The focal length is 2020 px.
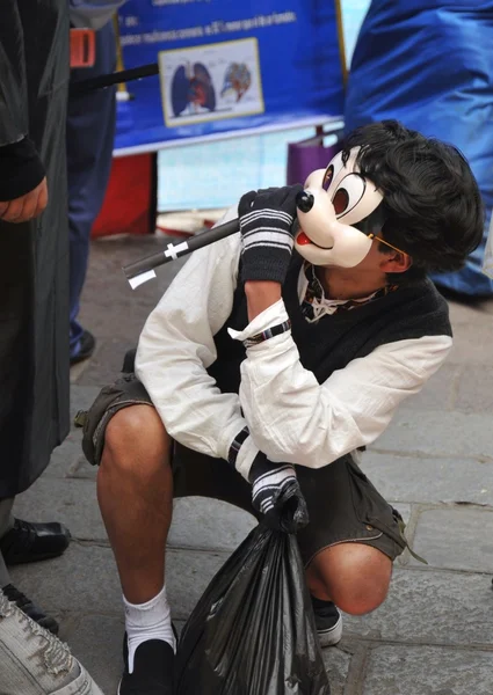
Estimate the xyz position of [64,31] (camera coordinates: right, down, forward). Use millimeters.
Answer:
(-417, -724, 4618)

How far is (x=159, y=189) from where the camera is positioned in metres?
10.9

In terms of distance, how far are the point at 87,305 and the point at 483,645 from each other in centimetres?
404

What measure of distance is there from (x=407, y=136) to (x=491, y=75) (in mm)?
4365

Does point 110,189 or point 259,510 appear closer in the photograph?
point 259,510

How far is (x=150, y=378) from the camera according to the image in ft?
13.3

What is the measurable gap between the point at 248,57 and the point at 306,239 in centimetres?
535

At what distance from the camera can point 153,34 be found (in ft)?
29.1

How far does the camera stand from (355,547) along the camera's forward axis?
13.2ft

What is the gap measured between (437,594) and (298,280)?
104cm

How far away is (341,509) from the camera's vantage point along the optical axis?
4.12m

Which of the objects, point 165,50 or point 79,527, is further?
point 165,50

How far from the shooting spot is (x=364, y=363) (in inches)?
158

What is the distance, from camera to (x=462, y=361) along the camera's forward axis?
7.36 meters

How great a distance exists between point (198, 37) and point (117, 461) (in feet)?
16.9

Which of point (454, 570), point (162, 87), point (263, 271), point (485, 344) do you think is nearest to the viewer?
point (263, 271)

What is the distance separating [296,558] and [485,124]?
186 inches

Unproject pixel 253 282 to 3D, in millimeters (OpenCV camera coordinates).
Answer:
(13, -122, 3758)

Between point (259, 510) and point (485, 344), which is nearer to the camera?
point (259, 510)

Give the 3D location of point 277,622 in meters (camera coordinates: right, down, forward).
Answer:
(0.06, 0.51, 3.75)

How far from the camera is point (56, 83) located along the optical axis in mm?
4615

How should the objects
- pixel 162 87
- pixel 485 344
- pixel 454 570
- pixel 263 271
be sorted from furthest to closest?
1. pixel 162 87
2. pixel 485 344
3. pixel 454 570
4. pixel 263 271

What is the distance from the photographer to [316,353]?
4193 mm
